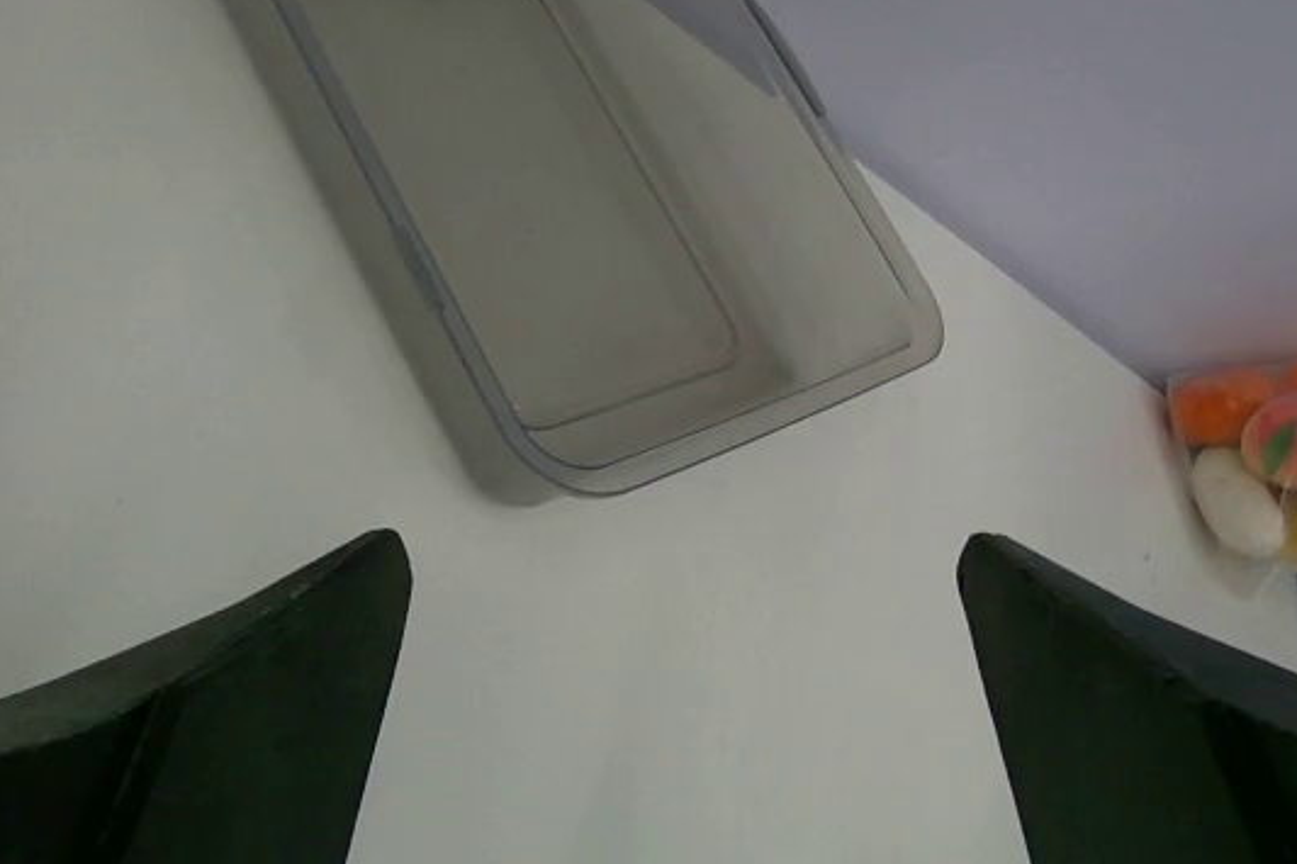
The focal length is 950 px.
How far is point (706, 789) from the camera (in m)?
0.43
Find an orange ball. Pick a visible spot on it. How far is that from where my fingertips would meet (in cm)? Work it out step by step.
Where the fingertips would meet: pixel (687, 568), depth: about 14.9 cm
Orange ball: pixel (1213, 405), depth: about 80.0 cm
Ahead = object depth - fingertip depth = 80.0 - 14.9 = 65.1 cm
Right of the fingertips: about 43.8 cm
Down from the fingertips: about -5.3 cm
Straight-line distance = sqrt(ahead^2 + right^2 + down^2) = sqrt(65.1^2 + 43.8^2 + (-5.3)^2) = 78.6 cm
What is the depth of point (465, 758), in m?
0.38
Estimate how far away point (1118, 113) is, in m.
0.68
